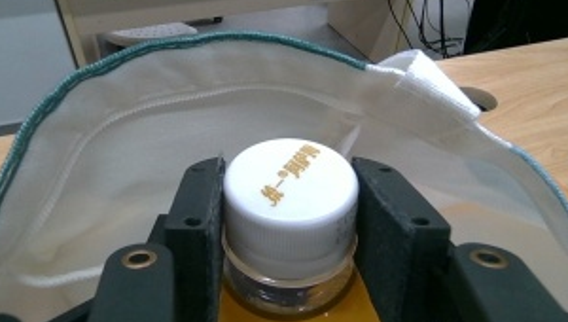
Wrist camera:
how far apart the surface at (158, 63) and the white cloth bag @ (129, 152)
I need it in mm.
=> 45 mm.
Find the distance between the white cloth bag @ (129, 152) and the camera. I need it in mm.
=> 150 mm.
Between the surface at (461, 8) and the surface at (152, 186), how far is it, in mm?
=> 1903 mm.
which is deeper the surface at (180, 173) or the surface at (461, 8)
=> The surface at (461, 8).
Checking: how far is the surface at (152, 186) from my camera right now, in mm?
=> 172 mm.
